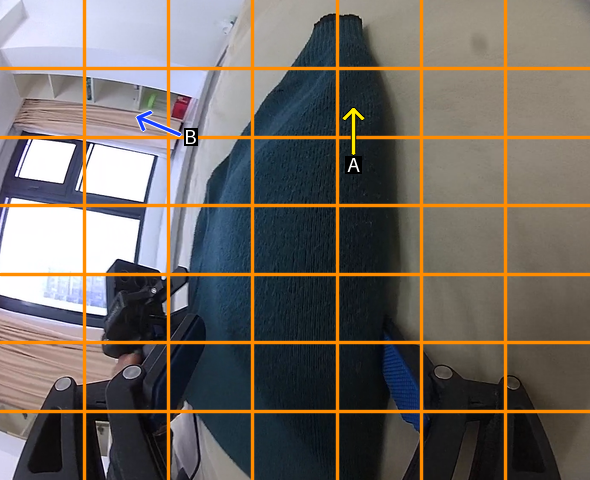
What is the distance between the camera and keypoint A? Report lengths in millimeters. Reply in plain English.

It's roughly 110 millimetres from the lens.

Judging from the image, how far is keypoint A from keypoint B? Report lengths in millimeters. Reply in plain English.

Roughly 2423 millimetres in a straight line.

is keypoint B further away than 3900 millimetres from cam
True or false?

false

